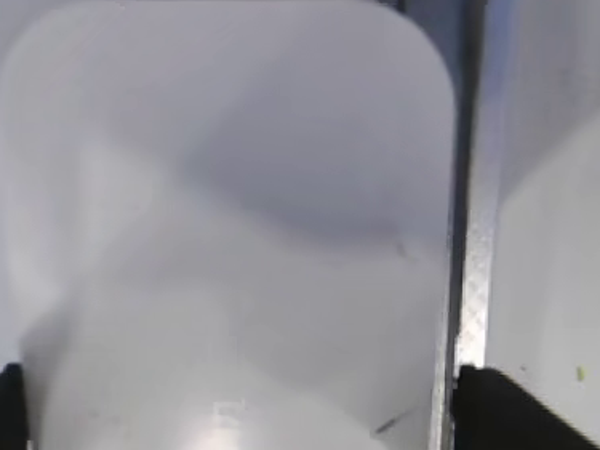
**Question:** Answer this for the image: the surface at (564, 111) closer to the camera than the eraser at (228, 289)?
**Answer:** Nope

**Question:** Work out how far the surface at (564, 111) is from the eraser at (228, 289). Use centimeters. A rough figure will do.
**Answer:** 7cm

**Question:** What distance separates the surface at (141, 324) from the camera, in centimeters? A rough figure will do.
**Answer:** 11cm

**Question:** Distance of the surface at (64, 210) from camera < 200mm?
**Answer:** Yep

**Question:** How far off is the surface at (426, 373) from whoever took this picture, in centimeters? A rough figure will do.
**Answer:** 12cm

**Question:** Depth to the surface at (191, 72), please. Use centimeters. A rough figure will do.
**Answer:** 11cm

